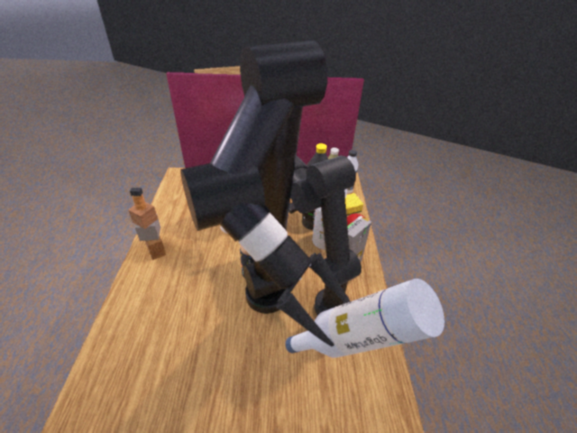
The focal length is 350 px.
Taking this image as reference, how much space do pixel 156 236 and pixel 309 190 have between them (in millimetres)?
561

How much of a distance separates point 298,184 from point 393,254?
1842 mm

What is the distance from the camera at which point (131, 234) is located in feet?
8.219

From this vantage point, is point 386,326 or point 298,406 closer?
point 386,326

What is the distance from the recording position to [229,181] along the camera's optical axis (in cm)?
48.9

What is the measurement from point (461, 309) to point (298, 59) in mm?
2080

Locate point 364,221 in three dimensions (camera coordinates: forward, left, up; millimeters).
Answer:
(1010, -222, -14)

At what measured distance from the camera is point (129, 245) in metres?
2.425

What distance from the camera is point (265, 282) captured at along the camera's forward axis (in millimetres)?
903

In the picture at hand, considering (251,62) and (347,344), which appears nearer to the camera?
(251,62)

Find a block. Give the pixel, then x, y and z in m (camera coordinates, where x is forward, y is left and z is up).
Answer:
(143, 216), at (1.007, 0.420, 0.001)

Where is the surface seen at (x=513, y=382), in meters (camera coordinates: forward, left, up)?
(1.787, -1.160, -0.853)

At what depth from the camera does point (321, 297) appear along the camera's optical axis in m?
0.972

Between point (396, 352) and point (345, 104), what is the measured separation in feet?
3.542

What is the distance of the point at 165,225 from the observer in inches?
48.10

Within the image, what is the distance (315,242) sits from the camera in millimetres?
1158

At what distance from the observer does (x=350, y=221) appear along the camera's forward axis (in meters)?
1.166

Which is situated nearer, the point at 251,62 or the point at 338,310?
the point at 251,62

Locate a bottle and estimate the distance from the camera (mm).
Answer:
(376, 321), 470 mm
